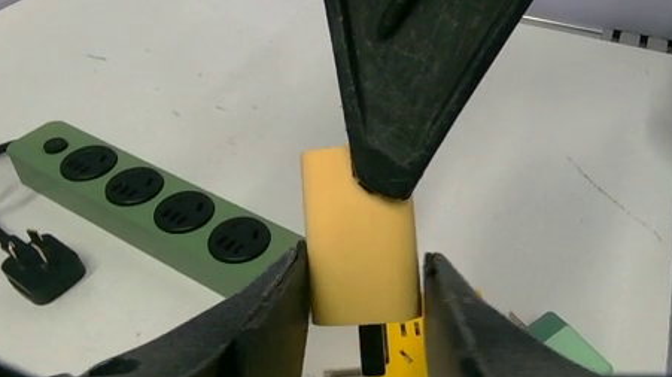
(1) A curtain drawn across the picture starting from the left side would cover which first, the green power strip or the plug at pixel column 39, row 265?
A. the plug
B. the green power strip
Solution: A. the plug
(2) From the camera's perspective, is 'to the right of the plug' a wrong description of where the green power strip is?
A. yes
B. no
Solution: B. no
